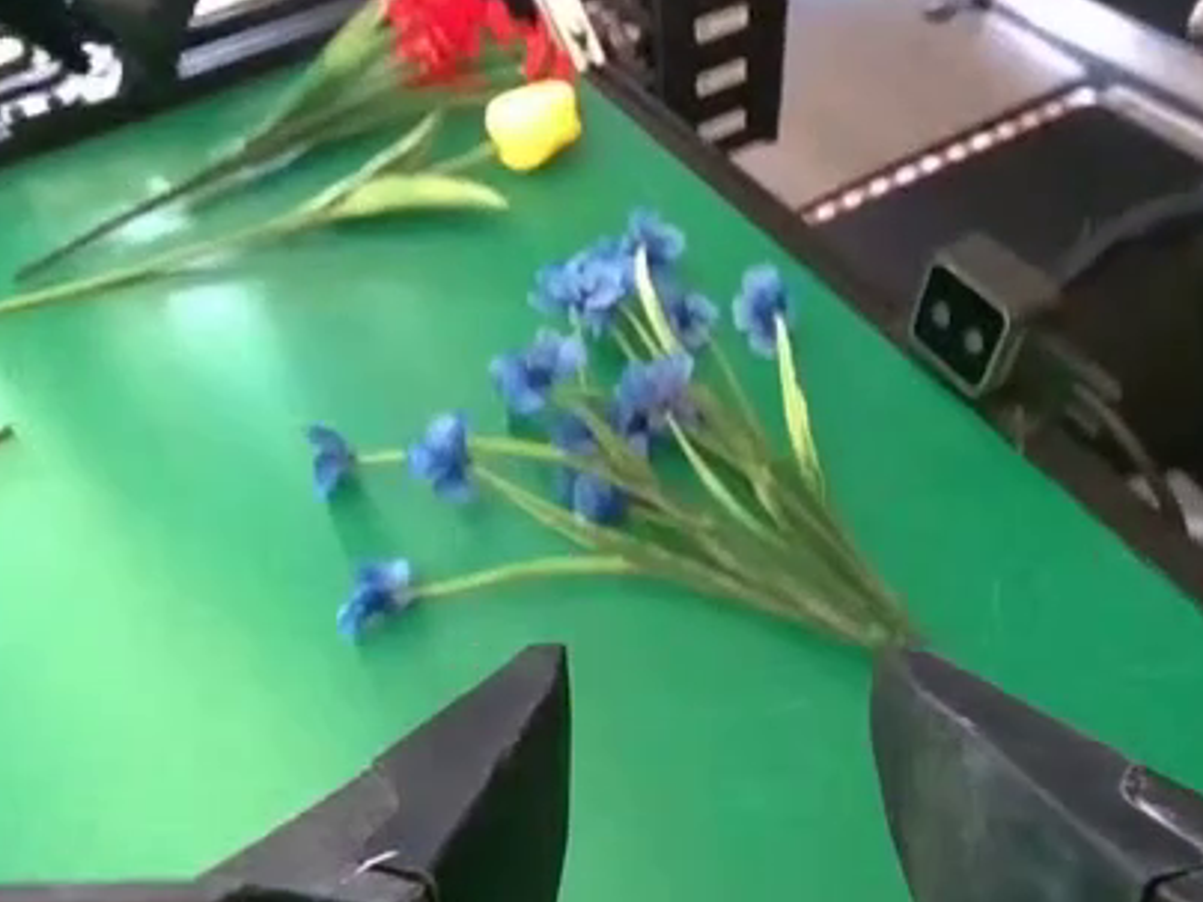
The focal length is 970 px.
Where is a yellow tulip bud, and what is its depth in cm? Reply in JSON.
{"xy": [534, 123], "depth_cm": 49.2}
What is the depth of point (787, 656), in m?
0.329
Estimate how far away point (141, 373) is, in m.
0.436
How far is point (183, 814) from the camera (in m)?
0.308
